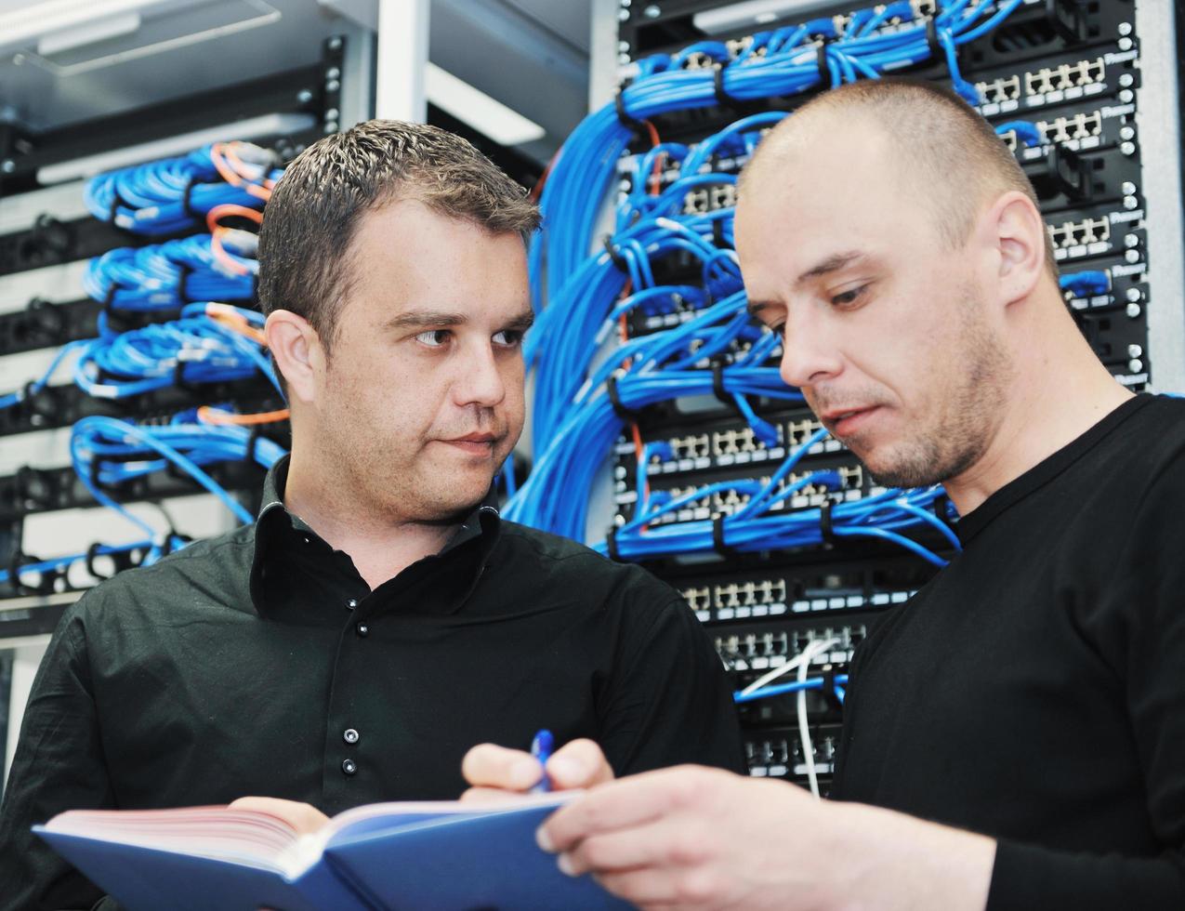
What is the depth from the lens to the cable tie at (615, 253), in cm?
188.2
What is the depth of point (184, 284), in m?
2.139
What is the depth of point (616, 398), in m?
1.842
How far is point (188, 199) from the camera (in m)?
2.150
